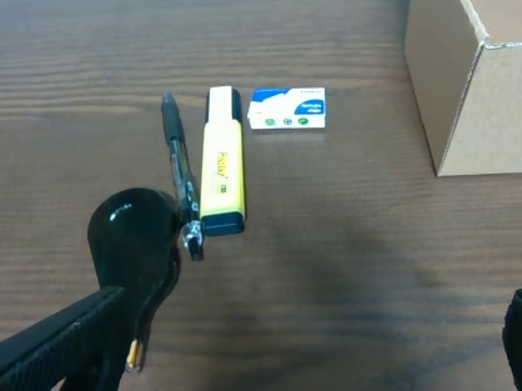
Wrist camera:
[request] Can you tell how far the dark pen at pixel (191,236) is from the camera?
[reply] ~22.5 centimetres
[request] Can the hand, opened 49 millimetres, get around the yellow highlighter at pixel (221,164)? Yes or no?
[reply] yes
